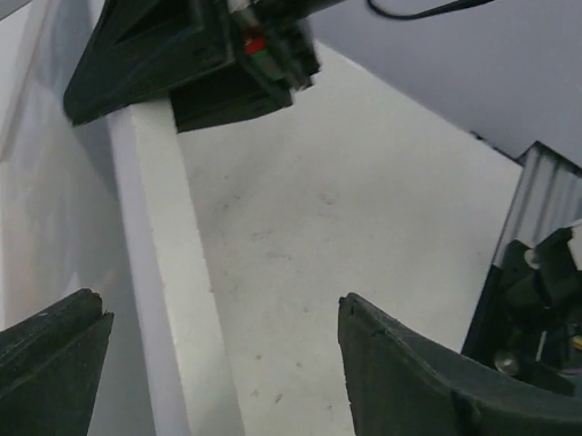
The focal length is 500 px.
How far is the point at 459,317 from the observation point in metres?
0.61

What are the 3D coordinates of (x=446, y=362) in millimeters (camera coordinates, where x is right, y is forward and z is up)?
(28, 93, -27)

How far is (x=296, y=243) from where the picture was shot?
58.5 cm

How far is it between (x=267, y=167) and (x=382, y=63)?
0.32 m

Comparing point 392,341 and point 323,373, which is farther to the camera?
point 323,373

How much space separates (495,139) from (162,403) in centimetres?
78.6

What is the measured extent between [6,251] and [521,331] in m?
0.58

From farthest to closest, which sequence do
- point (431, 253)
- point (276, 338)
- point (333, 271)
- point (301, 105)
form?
point (301, 105)
point (431, 253)
point (333, 271)
point (276, 338)

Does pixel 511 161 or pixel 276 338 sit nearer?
pixel 276 338

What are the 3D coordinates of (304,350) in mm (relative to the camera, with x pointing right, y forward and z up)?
(13, 519, -140)

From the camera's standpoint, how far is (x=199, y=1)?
0.570 ft

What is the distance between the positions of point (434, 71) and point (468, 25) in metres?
0.08

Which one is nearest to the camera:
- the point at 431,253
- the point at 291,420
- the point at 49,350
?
the point at 49,350

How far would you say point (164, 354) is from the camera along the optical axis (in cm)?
16.9

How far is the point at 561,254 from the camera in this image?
20.78 inches

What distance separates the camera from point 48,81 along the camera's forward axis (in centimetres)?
31.6

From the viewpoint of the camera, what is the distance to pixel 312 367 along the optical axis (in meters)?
0.51

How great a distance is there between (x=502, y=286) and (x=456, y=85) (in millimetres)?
328

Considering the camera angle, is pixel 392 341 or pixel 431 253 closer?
pixel 392 341

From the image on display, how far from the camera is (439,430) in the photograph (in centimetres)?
7.5

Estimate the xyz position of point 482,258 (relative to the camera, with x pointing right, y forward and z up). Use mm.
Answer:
(245, 666, -53)

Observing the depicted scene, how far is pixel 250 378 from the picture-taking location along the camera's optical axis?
19.12 inches

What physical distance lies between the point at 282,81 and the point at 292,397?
358 millimetres
